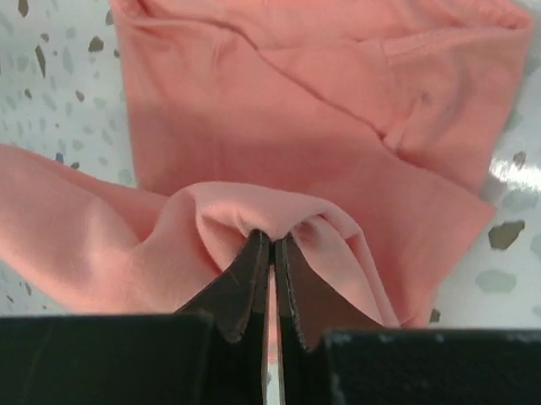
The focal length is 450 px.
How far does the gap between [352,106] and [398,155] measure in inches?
1.36

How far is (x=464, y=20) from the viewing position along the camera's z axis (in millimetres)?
190

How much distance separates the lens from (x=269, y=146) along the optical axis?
0.27m

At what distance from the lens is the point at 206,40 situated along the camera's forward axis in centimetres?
26.5

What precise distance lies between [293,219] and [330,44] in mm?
121

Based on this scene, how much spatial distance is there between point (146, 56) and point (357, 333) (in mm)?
298

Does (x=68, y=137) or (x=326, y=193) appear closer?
(x=326, y=193)

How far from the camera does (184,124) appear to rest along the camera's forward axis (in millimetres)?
299

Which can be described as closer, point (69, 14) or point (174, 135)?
point (174, 135)

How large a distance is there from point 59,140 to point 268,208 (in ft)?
1.08

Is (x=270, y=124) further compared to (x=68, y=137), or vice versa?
(x=68, y=137)

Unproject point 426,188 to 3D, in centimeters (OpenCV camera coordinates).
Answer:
(7.8, -0.7, 22.1)

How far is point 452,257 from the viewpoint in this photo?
8.80 inches

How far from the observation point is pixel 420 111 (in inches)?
8.25

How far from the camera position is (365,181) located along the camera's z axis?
23.8 centimetres

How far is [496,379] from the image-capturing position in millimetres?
31

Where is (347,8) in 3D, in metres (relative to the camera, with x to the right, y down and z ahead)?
(0.038, -0.097, 0.216)

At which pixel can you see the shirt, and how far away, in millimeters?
(302, 77), 240 millimeters
